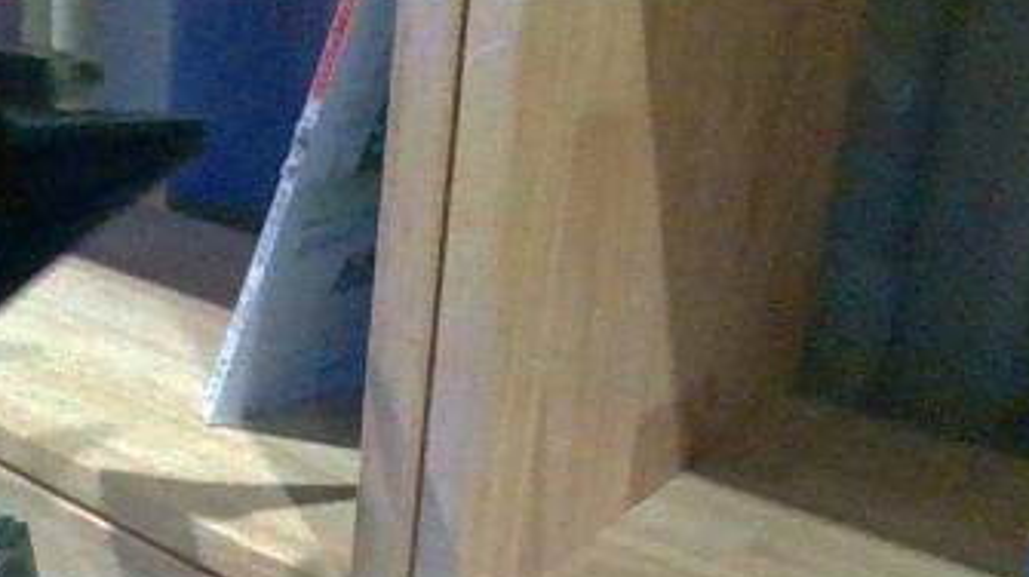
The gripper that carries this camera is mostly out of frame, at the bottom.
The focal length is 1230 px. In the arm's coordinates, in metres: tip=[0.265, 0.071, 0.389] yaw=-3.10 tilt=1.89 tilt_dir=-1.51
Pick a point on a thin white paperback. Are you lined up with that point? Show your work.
Thin white paperback: at (296, 339)
Where the gripper would land if lowered vertically: below the image
Gap right in the image ≈ -0.050 m
Gap up in the image ≈ 0.381 m
Image right, in the arm's axes = (cos(yaw), sin(yaw)) = (cos(-3.10), sin(-3.10)) = (-0.999, -0.042)
Image up, in the arm's axes = (-sin(yaw), cos(yaw)) = (0.042, -0.999)
Move = gap right · image right + gap up · image up = -0.050 · (-0.999, -0.042) + 0.381 · (0.042, -0.999) = (0.066, -0.379) m
Target = tip + move = (0.265, 0.071) + (0.066, -0.379) = (0.331, -0.308) m
Distance to move = √(0.066² + (-0.379)²) = 0.385 m
Lined up (within 0.02 m)? 0.385 ≥ 0.02, so no
